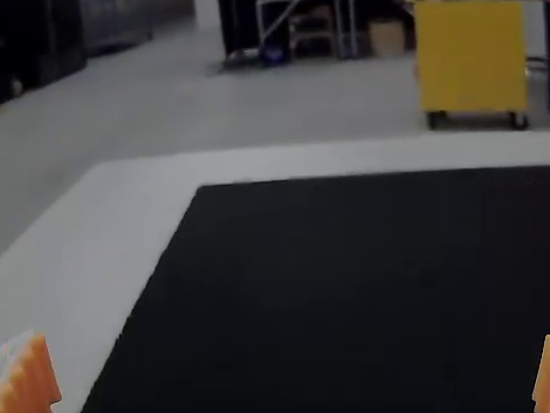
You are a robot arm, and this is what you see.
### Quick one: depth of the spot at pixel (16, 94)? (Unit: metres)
7.83 meters

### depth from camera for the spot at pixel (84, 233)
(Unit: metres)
0.81 meters

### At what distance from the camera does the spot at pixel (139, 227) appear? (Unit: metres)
0.81 meters

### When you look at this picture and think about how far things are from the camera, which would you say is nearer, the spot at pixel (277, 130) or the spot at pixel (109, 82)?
the spot at pixel (277, 130)

